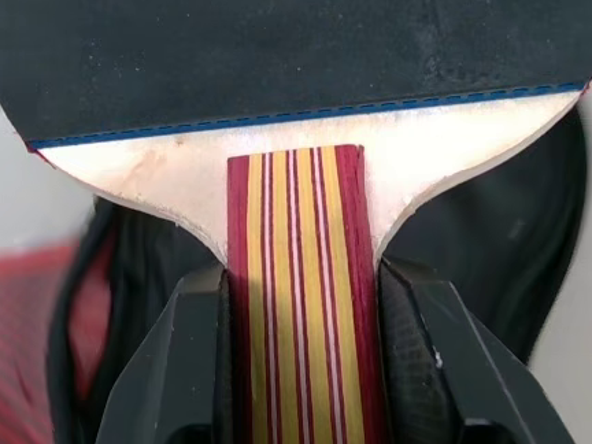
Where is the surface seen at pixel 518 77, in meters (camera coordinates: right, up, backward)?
(0.042, 0.027, -0.105)

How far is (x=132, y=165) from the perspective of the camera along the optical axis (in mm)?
107

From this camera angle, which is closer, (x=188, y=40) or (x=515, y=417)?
(x=515, y=417)

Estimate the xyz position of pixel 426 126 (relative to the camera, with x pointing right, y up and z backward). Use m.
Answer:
(0.024, 0.018, -0.104)

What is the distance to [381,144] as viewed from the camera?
0.337 ft

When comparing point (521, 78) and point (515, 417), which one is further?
point (521, 78)

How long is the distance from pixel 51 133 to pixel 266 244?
56 mm

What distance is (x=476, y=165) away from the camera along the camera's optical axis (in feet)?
0.334

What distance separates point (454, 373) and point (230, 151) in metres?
0.060

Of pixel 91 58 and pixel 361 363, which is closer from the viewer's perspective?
pixel 361 363

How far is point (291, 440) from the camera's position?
0.246 ft

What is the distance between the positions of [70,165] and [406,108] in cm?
6.8

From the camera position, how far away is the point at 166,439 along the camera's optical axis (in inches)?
2.28

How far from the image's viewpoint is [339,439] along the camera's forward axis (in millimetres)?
76

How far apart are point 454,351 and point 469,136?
4.9cm

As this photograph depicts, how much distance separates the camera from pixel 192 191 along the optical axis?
0.103 metres

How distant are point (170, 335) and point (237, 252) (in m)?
0.022

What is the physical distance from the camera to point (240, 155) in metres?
0.103

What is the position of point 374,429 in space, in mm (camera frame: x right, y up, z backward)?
(11, -30, -78)

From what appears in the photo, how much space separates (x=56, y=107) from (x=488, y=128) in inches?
3.38

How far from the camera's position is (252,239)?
89 millimetres
